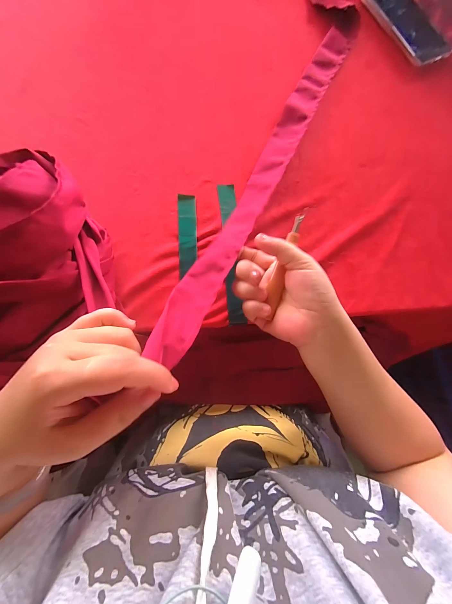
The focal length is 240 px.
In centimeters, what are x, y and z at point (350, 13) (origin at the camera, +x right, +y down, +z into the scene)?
(19.2, -44.4, 37.6)

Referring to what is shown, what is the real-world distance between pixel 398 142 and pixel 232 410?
44.7 centimetres

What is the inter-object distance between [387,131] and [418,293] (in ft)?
0.79

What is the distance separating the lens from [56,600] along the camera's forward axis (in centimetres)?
14.3

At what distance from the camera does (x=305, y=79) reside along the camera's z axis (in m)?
0.36

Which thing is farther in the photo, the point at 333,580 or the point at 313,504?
the point at 313,504

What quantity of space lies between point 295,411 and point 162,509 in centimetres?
19.4

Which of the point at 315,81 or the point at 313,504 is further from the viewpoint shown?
the point at 315,81

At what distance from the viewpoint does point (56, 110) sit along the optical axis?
32.0cm

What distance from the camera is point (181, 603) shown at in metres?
0.14

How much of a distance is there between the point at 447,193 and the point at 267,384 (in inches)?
14.62

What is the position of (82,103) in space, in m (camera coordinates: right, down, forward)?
(-0.192, -0.265, 0.326)

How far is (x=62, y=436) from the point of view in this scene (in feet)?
0.46

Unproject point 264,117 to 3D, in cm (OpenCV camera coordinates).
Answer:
(5.3, -25.4, 33.8)

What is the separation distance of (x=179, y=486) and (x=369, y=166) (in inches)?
17.44

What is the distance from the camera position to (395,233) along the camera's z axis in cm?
32.7

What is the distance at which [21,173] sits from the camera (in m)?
0.21

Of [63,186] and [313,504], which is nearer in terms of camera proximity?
[313,504]

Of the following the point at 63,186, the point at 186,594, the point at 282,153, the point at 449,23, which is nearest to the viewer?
the point at 186,594

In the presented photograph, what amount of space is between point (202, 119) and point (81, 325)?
0.31 metres

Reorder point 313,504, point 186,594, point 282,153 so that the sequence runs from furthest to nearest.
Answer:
point 282,153
point 313,504
point 186,594

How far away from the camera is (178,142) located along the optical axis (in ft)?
1.06

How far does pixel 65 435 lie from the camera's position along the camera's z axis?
14.0 cm
